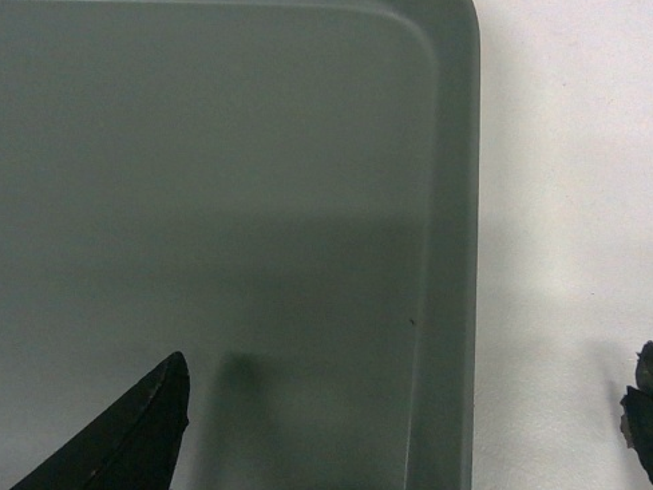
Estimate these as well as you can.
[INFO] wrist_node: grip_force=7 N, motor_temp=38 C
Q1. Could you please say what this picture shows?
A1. It shows a close view from above of part of a grey, rounded-corner tray on a pale surface, with dark gripper tips at the lower left and right edges.

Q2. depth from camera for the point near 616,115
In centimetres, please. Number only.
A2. 13.0

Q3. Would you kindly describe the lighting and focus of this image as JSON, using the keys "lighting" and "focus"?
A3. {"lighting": "dim, with soft shadows", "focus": "slightly soft"}

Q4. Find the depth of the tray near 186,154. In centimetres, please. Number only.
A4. 13.5

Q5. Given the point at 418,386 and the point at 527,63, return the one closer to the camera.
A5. point at 418,386

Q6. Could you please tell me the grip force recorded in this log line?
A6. The recorded grip force is 7 N.

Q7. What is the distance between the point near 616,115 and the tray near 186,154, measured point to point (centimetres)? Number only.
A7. 10.8

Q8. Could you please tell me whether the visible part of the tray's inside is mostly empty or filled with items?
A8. Mostly empty

